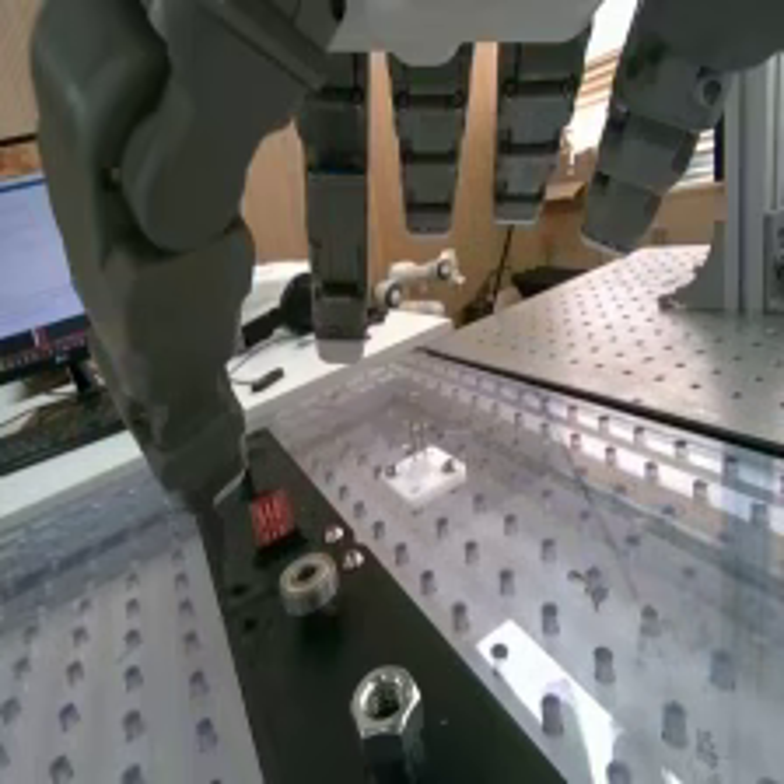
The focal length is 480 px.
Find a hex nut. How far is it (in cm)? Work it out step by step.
Position in the image: (386, 712)
Endpoints: (355, 721), (421, 721)
Apparent size = 421 - 355 = 66 px
Physical size ≈ 1.8 cm
Distance from the camera = focal length * physical size / apparent size = 480 * 1.8 / 66 = 13.1 cm
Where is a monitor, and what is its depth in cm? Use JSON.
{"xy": [43, 323], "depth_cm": 89.5}
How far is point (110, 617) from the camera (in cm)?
24.5
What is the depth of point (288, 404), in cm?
75.3
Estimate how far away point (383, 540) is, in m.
0.244
